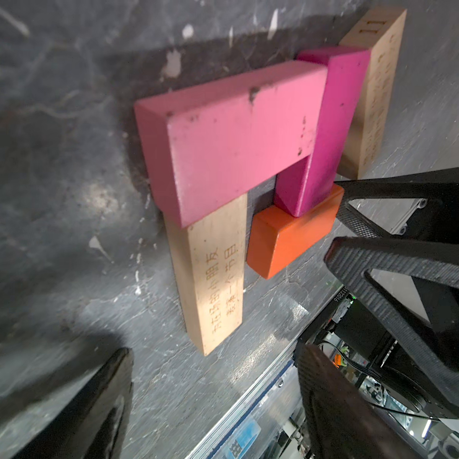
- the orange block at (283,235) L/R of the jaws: right
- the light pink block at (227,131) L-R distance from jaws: 0.2 centimeters to the right
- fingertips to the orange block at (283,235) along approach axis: 3.6 centimeters
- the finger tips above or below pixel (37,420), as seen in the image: above
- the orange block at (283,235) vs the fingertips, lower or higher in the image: higher
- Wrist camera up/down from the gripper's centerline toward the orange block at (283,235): up
